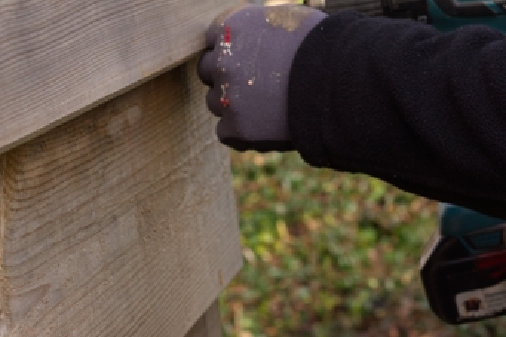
Q: What's the range from the camera to the grey work glove seen at (254,73)?
A: 76.9 cm.
